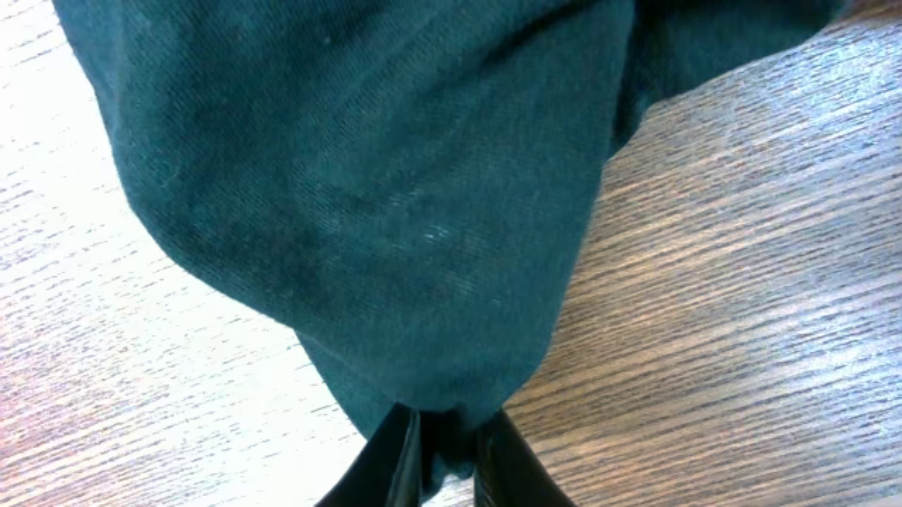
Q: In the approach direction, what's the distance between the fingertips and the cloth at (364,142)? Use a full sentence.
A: The remaining forward travel before the fingers are even with the cloth at (364,142) is 0.5 centimeters.
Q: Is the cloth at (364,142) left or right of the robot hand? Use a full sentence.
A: The lateral correction needed for the cloth at (364,142) is to the left.
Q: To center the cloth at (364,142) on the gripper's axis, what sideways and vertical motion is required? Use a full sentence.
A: In the end effector's frame, pointing the fingers straight at the cloth at (364,142) calls for a shift of 1.3 centimeters to the left and 5.5 centimeters up.
